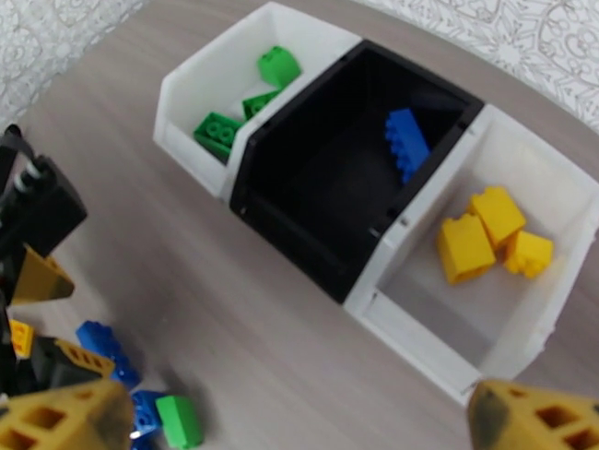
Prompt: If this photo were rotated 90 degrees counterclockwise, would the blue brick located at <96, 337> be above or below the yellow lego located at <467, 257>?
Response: below

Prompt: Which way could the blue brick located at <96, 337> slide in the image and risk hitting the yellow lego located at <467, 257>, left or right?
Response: right

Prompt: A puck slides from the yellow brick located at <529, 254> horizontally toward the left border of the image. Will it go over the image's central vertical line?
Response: yes

